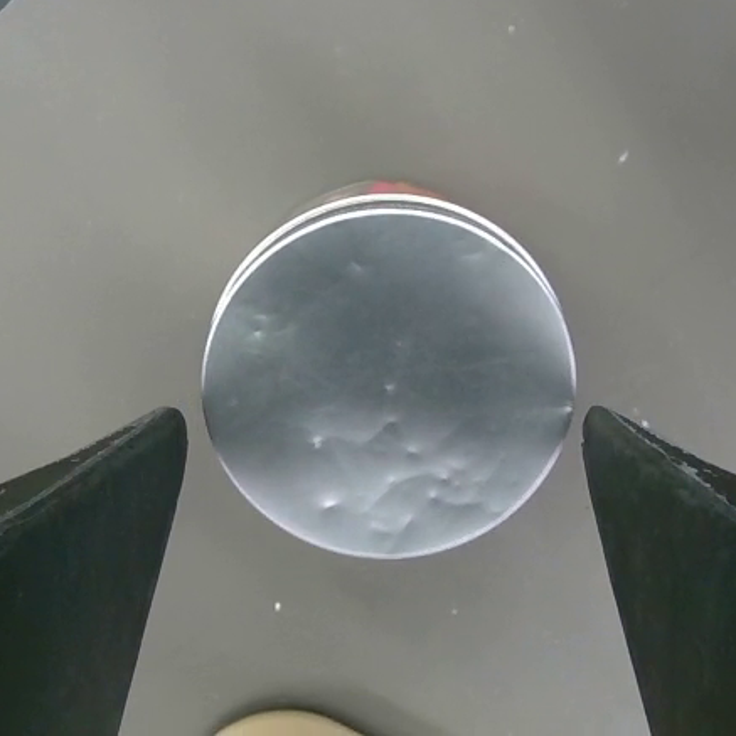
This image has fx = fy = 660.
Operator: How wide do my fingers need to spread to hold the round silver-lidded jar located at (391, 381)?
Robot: 3.3 in
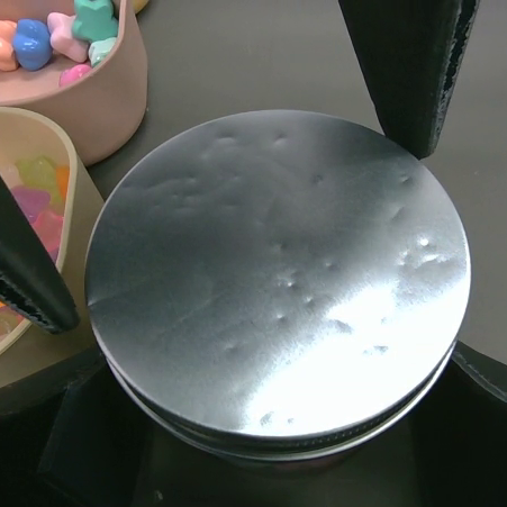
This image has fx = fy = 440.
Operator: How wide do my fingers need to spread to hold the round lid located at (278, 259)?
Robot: 3.0 in
